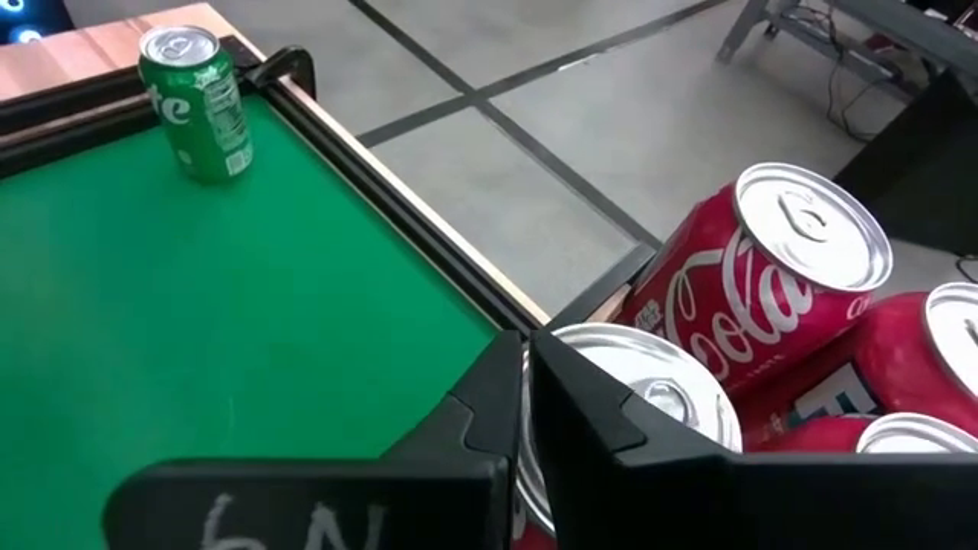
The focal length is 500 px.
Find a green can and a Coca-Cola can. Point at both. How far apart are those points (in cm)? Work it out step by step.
Green can: pixel (185, 61), depth: about 36.7 cm
Coca-Cola can: pixel (902, 433), depth: about 12.3 cm
Gap in the image plane: about 38.3 cm
Depth gap = 36.7 - 12.3 = 24.4 cm
Distance = sqrt(gap in the image plane^2 + depth gap^2) = sqrt(38.3^2 + 24.4^2) = 45.4 cm
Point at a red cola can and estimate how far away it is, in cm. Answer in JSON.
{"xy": [769, 269], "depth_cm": 15.4}
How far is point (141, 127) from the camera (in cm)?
47.4
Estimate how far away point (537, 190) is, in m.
1.720
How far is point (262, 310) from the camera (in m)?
0.396
